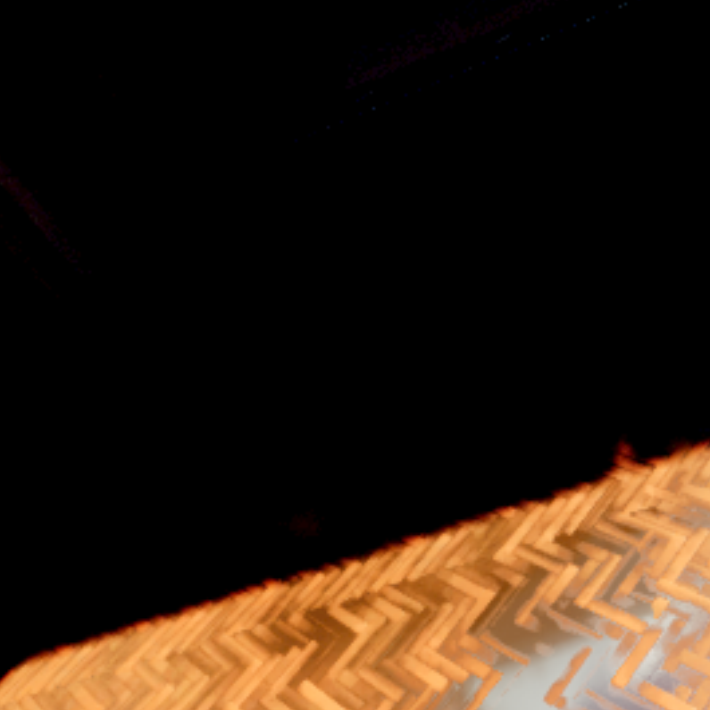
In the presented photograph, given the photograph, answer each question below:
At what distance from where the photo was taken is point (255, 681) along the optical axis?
15.7 feet

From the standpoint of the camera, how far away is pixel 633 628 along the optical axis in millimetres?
3855

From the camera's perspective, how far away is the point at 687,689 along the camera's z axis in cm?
349

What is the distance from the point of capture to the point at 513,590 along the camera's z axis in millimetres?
4392

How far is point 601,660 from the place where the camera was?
382 centimetres

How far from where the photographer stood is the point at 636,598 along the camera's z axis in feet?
13.1

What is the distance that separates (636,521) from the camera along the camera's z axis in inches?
171

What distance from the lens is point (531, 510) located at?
4765mm

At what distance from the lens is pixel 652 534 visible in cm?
422
